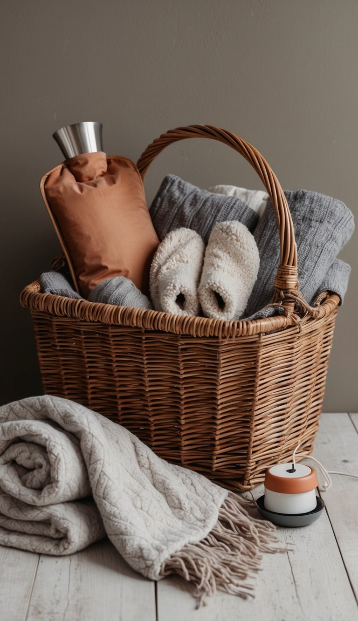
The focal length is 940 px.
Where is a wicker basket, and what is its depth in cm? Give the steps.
Location: (197, 361)
Edge pixels: (35, 334), (324, 381)
Span in the image = √((324 - 35)² + (381 - 334)²) = 293 px
Physical span ≈ 46.6 cm
Distance = focal length · physical span / span in the image = 940 · 46.6 / 293 = 149.5 cm
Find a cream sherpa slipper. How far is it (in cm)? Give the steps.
Location: (227, 271)
Edge pixels: (220, 318), (236, 221)
Span in the image = √((236 - 220)² + (318 - 221)²) = 98 px
Physical span ≈ 16.1 cm
Distance = focal length · physical span / span in the image = 940 · 16.1 / 98 = 154.4 cm
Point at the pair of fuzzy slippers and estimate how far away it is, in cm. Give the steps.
Location: (206, 271)
Edge pixels: (151, 289), (258, 255)
Span in the image = √((258 - 151)² + (289 - 255)²) = 112 px
Physical span ≈ 18.5 cm
Distance = focal length · physical span / span in the image = 940 · 18.5 / 112 = 155.3 cm
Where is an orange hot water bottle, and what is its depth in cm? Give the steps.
Location: (100, 219)
Edge pixels: (77, 156), (143, 292)
Span in the image = √((143 - 77)² + (292 - 156)²) = 151 px
Physical span ≈ 26.1 cm
Distance = focal length · physical span / span in the image = 940 · 26.1 / 151 = 162.5 cm
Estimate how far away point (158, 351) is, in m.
1.47
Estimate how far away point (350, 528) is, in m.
1.43
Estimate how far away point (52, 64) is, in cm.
180.7
